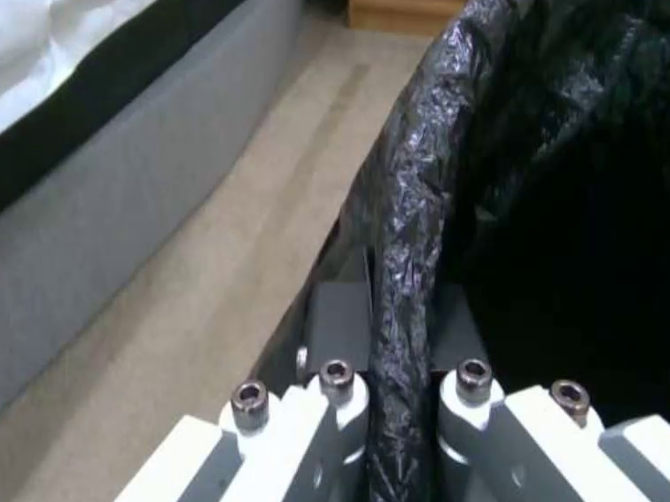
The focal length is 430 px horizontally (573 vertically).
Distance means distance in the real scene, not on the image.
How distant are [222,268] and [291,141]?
0.331 meters

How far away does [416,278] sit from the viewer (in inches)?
3.91

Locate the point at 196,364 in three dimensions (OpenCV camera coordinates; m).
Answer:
(-0.186, 0.115, 0.587)

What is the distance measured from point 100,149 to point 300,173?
0.376 m

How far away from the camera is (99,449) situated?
0.511 meters

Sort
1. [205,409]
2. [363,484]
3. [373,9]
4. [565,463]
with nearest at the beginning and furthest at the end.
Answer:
[565,463] < [363,484] < [205,409] < [373,9]

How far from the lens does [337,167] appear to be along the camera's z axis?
2.900ft

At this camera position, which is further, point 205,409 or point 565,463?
point 205,409

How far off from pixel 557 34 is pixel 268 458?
0.132 meters

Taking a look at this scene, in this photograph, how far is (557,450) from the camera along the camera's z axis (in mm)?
68

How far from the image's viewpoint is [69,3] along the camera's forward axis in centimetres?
44.9

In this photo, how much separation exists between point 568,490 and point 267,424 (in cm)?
5.5

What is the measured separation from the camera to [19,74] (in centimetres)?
40.2

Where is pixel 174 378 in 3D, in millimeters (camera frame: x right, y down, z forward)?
(-211, 126, 573)

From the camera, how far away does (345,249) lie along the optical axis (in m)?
0.140

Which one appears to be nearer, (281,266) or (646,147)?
(646,147)

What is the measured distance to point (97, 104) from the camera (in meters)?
0.570

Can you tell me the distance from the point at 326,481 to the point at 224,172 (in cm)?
82.2

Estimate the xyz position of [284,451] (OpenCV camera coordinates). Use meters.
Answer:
(-0.009, 0.026, 0.075)

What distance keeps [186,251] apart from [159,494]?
0.698 m

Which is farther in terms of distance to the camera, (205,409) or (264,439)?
(205,409)

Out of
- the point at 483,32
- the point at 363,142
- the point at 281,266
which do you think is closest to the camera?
the point at 483,32

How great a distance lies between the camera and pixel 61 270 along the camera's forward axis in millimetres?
568
